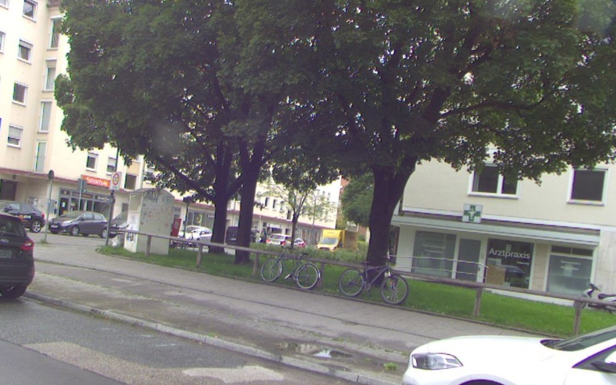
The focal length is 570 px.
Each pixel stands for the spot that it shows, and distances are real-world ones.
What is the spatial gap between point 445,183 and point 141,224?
15582 millimetres

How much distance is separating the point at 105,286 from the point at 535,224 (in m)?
20.7

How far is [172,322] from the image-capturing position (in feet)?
28.4

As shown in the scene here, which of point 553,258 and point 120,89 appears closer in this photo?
point 120,89

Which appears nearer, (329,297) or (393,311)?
(393,311)

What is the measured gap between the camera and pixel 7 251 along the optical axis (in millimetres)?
8573

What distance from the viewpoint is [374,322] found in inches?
429

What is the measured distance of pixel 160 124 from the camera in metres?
18.1

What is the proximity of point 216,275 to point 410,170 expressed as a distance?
19.1 ft

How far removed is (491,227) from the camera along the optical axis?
26.3 meters

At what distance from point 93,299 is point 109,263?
5672 mm

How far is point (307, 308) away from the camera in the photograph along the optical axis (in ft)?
37.7

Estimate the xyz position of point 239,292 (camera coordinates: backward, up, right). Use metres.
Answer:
(-12.66, -2.16, -1.54)

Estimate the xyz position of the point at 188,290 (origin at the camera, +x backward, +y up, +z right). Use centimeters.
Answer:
(-1200, -203, -255)

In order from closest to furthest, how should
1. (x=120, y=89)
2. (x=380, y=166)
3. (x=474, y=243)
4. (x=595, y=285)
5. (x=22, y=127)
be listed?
(x=380, y=166)
(x=120, y=89)
(x=595, y=285)
(x=474, y=243)
(x=22, y=127)

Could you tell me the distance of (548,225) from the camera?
26.3m

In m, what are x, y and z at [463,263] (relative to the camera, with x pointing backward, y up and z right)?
(-27.46, -3.24, 7.19)

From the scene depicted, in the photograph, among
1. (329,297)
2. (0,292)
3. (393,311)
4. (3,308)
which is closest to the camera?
(3,308)

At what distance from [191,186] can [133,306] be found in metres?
13.9

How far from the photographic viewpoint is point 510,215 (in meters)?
26.9

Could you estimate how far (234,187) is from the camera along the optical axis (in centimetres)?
2358

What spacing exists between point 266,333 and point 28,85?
34.9 metres
